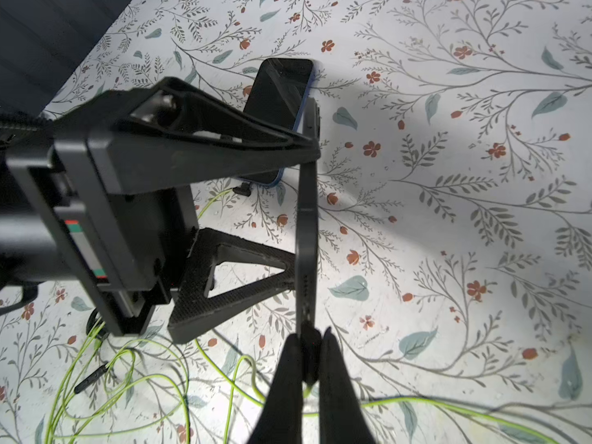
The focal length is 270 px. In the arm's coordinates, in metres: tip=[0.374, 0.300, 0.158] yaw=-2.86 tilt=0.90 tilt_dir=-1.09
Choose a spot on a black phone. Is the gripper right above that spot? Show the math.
Black phone: at (284, 76)
Spot straight below the gripper: (316, 351)
Gap right in the image ≈ -0.068 m
Gap up in the image ≈ 0.251 m
Image right, in the arm's axes = (cos(yaw), sin(yaw)) = (cos(-2.86), sin(-2.86)) = (-0.961, -0.278)
Image up, in the arm's axes = (-sin(yaw), cos(yaw)) = (0.278, -0.961)
Move = gap right · image right + gap up · image up = -0.068 · (-0.961, -0.278) + 0.251 · (0.278, -0.961) = (0.135, -0.222) m
Goal = tip + move = (0.374, 0.300) + (0.135, -0.222) = (0.509, 0.078) m
Distance to move = √(0.135² + (-0.222)²) = 0.260 m
Lined up (within 0.02 m)? 0.260 ≥ 0.02, so no
